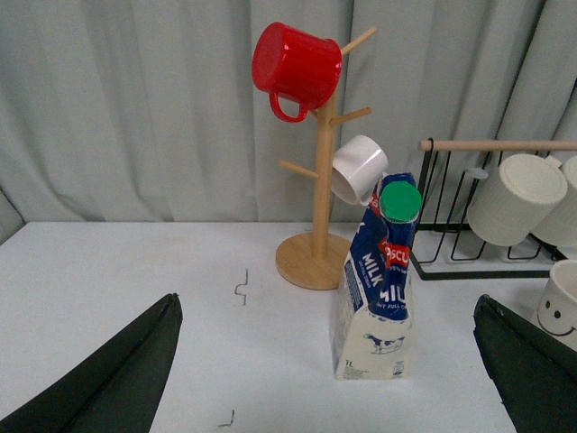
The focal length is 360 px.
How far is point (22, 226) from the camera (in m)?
0.618
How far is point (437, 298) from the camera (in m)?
0.466
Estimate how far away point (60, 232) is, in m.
0.599
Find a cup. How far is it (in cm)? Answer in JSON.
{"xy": [297, 65], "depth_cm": 34.1}
